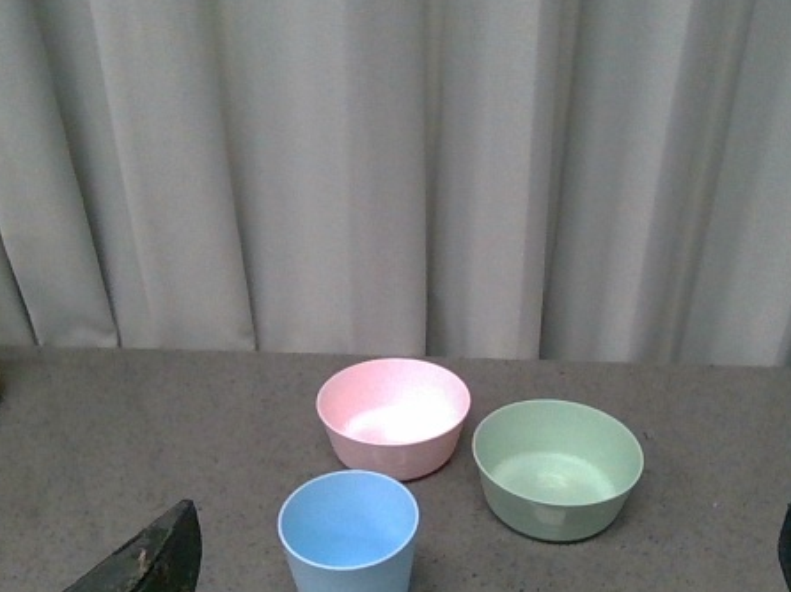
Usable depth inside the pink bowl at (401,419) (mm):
43
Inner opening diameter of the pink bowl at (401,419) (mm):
117
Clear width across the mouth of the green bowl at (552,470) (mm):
113
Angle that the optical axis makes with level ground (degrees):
25
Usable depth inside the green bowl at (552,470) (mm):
44
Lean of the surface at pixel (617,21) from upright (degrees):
4
